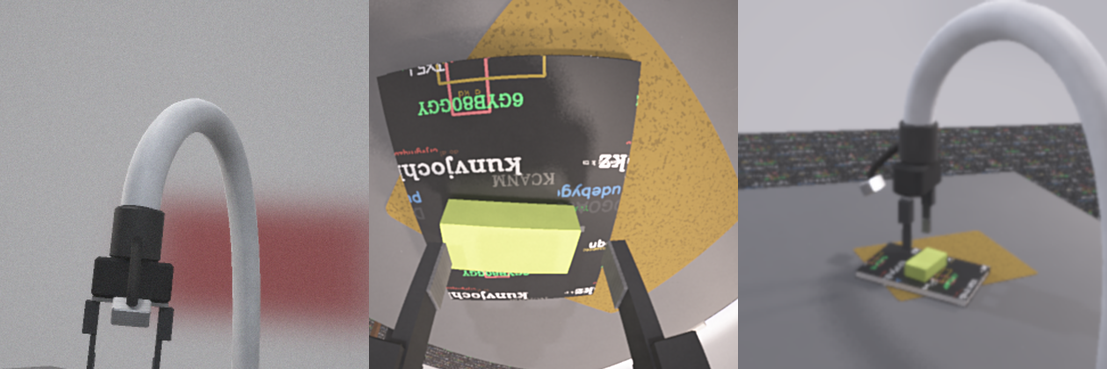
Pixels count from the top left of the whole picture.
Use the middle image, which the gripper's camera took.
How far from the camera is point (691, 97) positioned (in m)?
0.14

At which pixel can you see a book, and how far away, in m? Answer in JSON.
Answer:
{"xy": [517, 151], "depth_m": 0.133}

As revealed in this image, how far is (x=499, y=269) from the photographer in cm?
15.1

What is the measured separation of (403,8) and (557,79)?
96mm

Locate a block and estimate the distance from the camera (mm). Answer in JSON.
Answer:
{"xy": [509, 236], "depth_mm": 135}

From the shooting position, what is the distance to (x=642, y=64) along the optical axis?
0.13 meters

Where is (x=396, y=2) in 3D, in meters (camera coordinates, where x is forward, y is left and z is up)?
(0.086, 0.082, 0.102)

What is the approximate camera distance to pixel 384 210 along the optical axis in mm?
158

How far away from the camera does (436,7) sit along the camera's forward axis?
9.4 cm

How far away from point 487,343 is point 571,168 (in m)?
0.33

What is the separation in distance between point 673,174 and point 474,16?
17.0 cm

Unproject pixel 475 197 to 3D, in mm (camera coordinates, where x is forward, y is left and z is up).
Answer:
(146, 48, -8)

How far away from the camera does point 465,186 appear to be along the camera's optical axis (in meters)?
0.14

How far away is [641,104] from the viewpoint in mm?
139

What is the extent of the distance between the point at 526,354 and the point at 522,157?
0.39 m

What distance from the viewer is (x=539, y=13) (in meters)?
0.10
